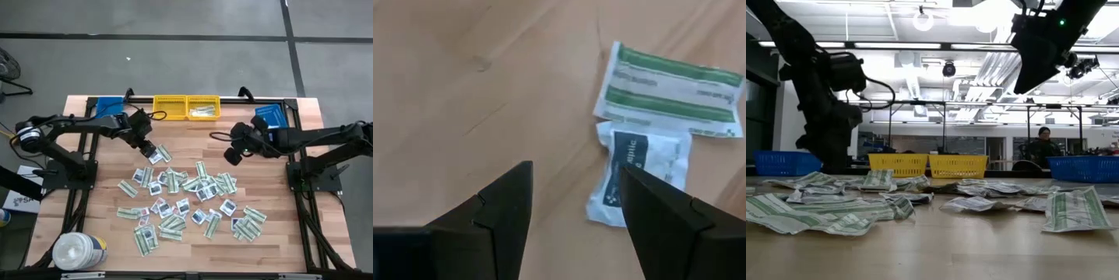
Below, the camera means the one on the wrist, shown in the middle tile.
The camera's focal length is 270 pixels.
### how far left-right is the pale green-striped strip packet located at (671, 93) relative to the hand
51 millimeters right

### The small white squarish packet located at (662, 154), left or right of the fingertips, and how much?
46 millimeters right

### Tell me the up/down offset of the pale green-striped strip packet located at (671, 93) relative to the end effector's line of sight in the wrist image.
26 millimeters up

### Suppose you drive the end effector forward by 63 millimeters. Would you still come up short of the small white squarish packet located at (662, 154)?
no

